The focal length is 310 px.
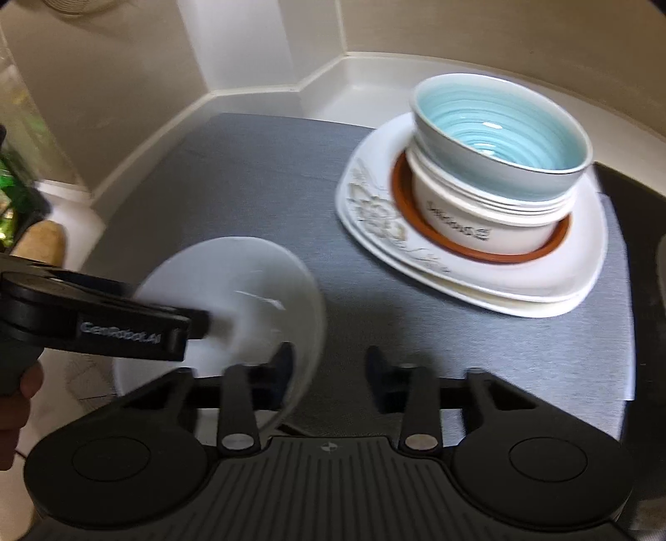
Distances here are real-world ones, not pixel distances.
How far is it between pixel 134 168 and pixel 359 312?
0.307m

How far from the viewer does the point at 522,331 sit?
16.2 centimetres

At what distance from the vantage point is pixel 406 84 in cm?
37.0

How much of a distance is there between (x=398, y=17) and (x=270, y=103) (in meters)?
0.215

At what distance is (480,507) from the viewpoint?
36 millimetres

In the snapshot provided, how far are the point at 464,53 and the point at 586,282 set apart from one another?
343 mm

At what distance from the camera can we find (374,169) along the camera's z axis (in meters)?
0.226

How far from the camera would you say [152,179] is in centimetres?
31.0

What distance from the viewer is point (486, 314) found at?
172 mm

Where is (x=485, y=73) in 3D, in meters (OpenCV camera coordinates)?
(0.203, -0.271, 0.305)

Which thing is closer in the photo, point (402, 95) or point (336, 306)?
point (336, 306)

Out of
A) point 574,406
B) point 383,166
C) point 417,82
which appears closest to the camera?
point 574,406

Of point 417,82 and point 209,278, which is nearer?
point 209,278

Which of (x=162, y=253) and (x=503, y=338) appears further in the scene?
(x=162, y=253)

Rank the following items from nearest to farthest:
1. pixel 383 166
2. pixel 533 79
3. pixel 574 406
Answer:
pixel 574 406, pixel 383 166, pixel 533 79

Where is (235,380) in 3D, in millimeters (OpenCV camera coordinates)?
(-28, 29, 84)

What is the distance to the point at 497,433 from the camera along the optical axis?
5.5 cm

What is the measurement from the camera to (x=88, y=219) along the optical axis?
0.293 metres

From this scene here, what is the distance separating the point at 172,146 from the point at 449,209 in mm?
340

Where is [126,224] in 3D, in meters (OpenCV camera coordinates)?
(-0.220, -0.059, 0.278)

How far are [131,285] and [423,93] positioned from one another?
271 millimetres

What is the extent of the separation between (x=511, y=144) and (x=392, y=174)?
96 millimetres

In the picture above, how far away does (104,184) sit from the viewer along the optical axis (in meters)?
0.269
